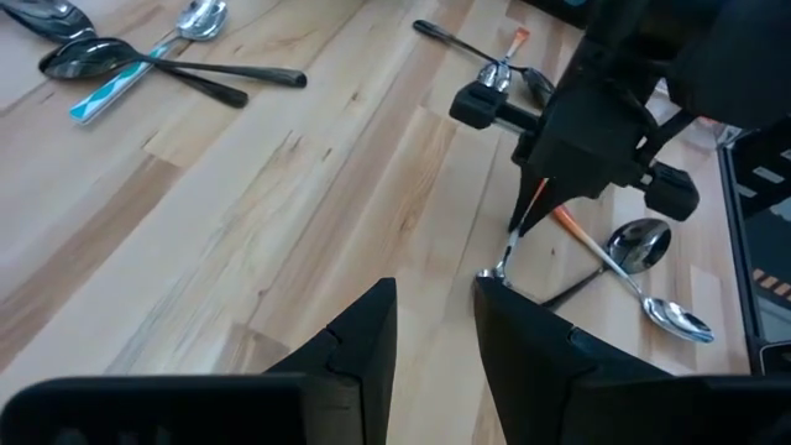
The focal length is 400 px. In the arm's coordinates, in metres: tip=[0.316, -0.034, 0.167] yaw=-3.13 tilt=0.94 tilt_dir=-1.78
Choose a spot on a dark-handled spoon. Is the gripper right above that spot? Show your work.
Dark-handled spoon: at (87, 57)
Going straight down, the gripper lands at: (337, 398)
Gap right in the picture ≈ -0.221 m
Gap up in the picture ≈ 0.237 m
Picture right, in the arm's axes = (cos(yaw), sin(yaw)) = (cos(-3.13), sin(-3.13)) = (-1.000, -0.012)
Picture up, in the arm's axes = (-sin(yaw), cos(yaw)) = (0.012, -1.000)
Move = gap right × picture right + gap up × picture up = -0.221 × (-1.000, -0.012) + 0.237 × (0.012, -1.000) = (0.224, -0.234) m
Goal = tip + move = (0.316, -0.034) + (0.224, -0.234) = (0.540, -0.268) m
Length of the move = √(0.224² + (-0.234)²) = 0.324 m
Lined up (within 0.02 m)? 0.324 ≥ 0.02, so no
